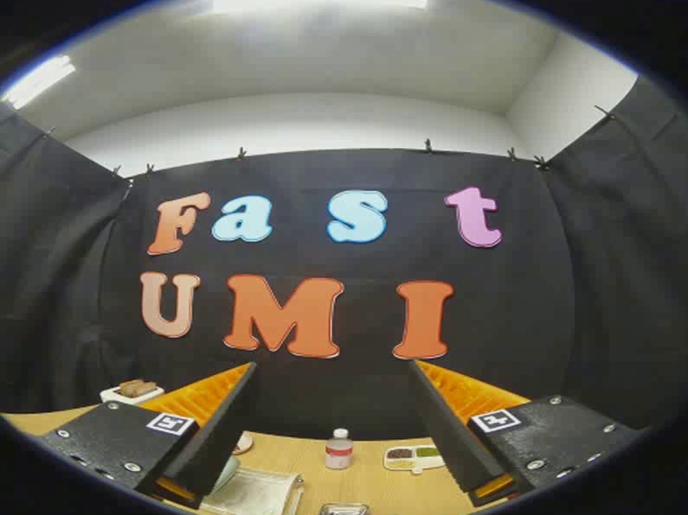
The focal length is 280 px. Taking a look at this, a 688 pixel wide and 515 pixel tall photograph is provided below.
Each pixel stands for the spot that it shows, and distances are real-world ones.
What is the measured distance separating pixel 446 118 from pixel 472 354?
1751 mm

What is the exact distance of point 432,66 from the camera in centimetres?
145.1

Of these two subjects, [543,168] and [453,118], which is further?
[453,118]

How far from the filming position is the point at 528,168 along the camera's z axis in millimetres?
920

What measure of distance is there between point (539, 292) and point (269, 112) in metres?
1.81

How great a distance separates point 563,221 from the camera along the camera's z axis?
2.804 ft

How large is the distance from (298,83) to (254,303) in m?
1.74

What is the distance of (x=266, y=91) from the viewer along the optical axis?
1.63 metres

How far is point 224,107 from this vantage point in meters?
1.56

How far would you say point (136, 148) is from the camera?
1.44m

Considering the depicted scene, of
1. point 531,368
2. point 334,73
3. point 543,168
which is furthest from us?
point 334,73

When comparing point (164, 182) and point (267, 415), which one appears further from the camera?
point (164, 182)

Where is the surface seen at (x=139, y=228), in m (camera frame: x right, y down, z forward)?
(-0.870, -0.154, 0.985)

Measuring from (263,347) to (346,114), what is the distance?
5.243 feet

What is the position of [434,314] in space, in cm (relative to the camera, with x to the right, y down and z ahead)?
(26.8, 19.0, 78.5)

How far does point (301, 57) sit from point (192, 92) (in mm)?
837

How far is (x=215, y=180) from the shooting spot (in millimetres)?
999

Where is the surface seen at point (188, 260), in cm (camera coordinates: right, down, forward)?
(-55.2, 0.8, 90.2)

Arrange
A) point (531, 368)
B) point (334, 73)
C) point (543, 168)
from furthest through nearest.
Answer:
point (334, 73)
point (543, 168)
point (531, 368)

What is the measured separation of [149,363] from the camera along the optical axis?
0.82 metres

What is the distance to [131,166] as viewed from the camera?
1397mm

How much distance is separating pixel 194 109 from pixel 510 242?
6.926 feet

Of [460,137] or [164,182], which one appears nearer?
[164,182]
